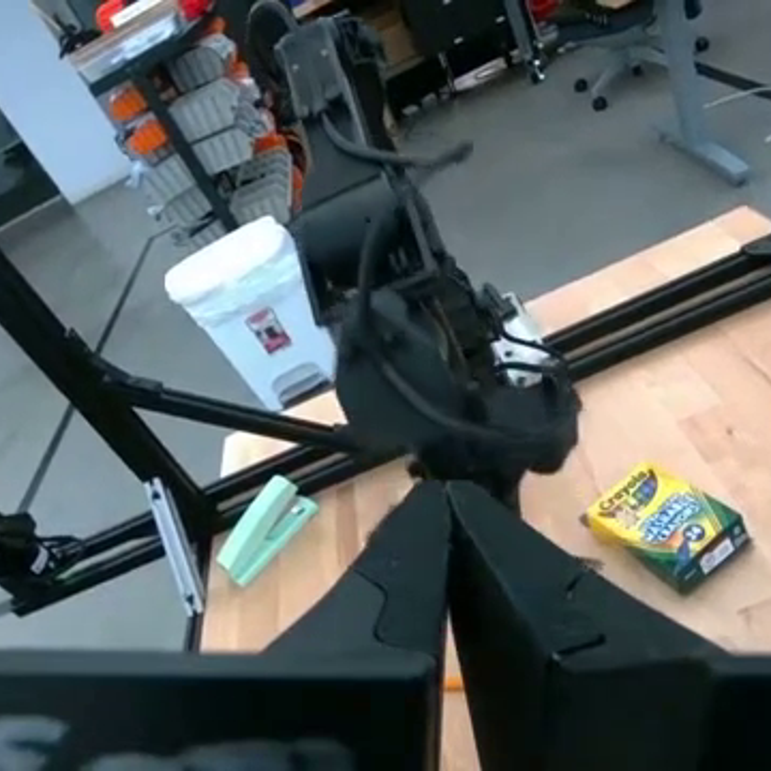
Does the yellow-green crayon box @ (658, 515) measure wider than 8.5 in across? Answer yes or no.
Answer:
no
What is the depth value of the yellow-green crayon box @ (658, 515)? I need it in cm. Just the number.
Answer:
54.6
